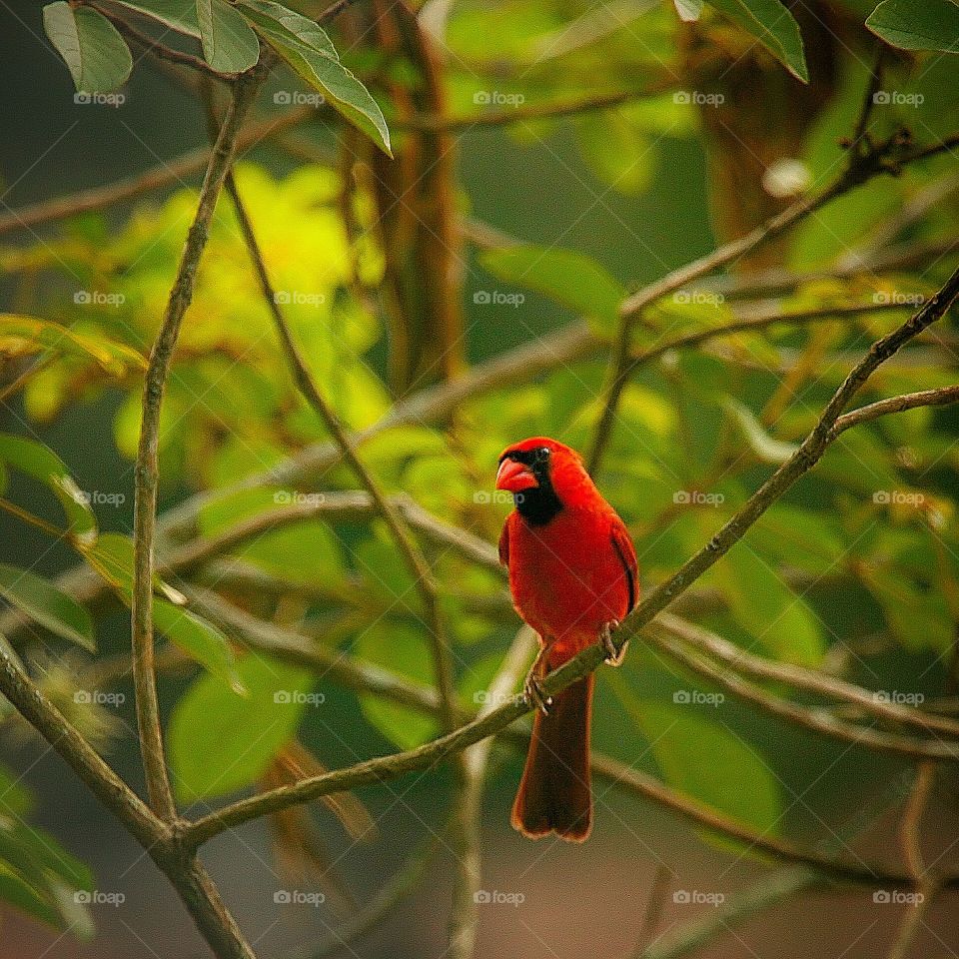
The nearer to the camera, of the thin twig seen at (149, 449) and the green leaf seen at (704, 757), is the thin twig.
